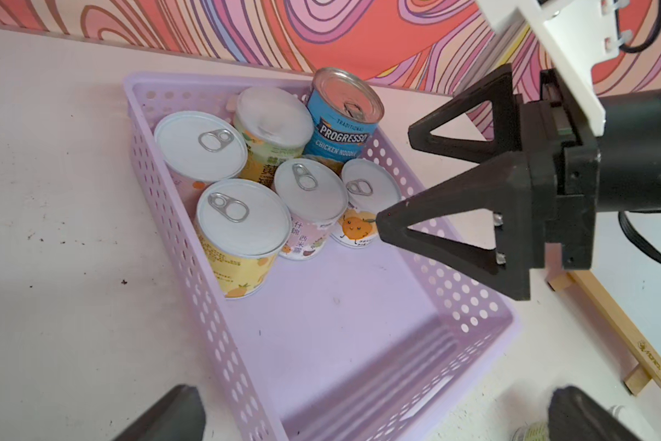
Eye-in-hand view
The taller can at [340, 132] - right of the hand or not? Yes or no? No.
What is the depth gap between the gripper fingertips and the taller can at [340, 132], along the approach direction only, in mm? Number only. 307
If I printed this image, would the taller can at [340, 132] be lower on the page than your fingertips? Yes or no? No.
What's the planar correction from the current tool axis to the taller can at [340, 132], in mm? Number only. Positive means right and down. -35, 27
